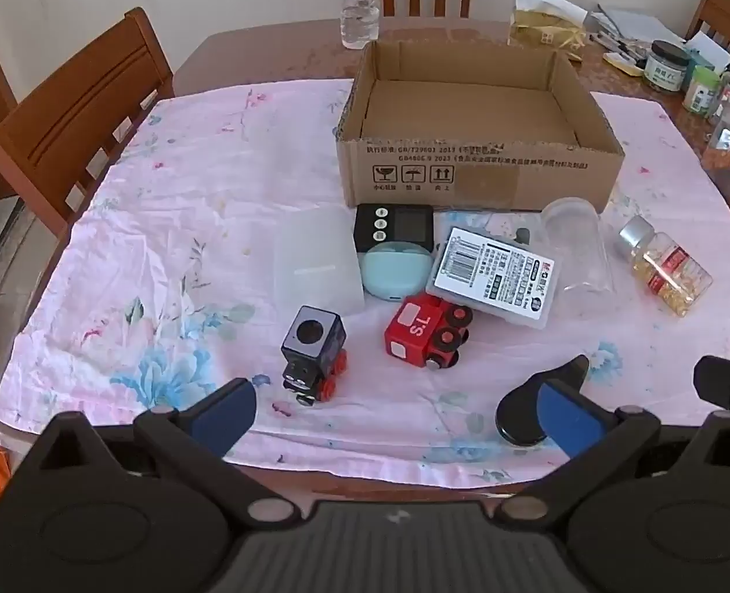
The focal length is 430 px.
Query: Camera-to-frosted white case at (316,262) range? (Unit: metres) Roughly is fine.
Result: Seen from the camera, the frosted white case at (316,262) lies at a depth of 0.31 m.
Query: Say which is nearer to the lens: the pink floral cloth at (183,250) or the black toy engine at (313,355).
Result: In the depth comparison of the pink floral cloth at (183,250) and the black toy engine at (313,355), the closer one is the black toy engine.
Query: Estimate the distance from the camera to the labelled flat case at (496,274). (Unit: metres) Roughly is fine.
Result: The distance from the camera to the labelled flat case at (496,274) is 0.29 m.
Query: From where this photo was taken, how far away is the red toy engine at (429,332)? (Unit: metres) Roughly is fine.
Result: The red toy engine at (429,332) is at a depth of 0.29 m.
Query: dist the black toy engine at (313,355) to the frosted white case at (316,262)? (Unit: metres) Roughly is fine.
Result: A straight line from the black toy engine at (313,355) to the frosted white case at (316,262) would be 0.08 m long.
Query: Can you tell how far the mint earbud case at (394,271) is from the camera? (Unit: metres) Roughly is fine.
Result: The range from the camera to the mint earbud case at (394,271) is 0.33 m.
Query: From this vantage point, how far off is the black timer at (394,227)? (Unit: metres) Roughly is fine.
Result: The photo places the black timer at (394,227) at a depth of 0.37 m.
